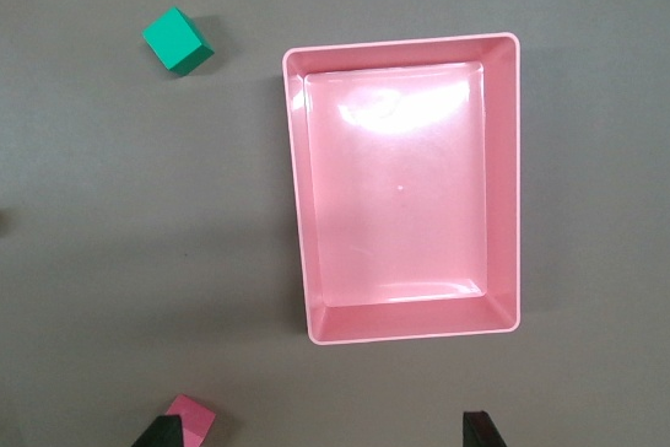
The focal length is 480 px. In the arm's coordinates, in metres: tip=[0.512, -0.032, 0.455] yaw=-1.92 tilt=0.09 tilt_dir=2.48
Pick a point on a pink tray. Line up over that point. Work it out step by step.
Pink tray: pixel (506, 184)
Where the gripper would land: (352, 222)
Gap right in the picture: about 0.176 m
Gap up in the picture: about 0.051 m
Picture right, in the arm's axes = (cos(yaw), sin(yaw)) = (cos(-1.92), sin(-1.92)) = (-0.342, -0.940)
Picture up, in the arm's axes = (-sin(yaw), cos(yaw)) = (0.940, -0.342)
Move = gap right * picture right + gap up * picture up = 0.176 * (-0.342, -0.940) + 0.051 * (0.940, -0.342) = (-0.012, -0.183) m
Target = tip + move = (0.512, -0.032) + (-0.012, -0.183) = (0.500, -0.215) m
Length of the move = sqrt((-0.012)^2 + (-0.183)^2) = 0.183 m
Lined up before moving (within 0.02 m)? 0.183 >= 0.02, so no
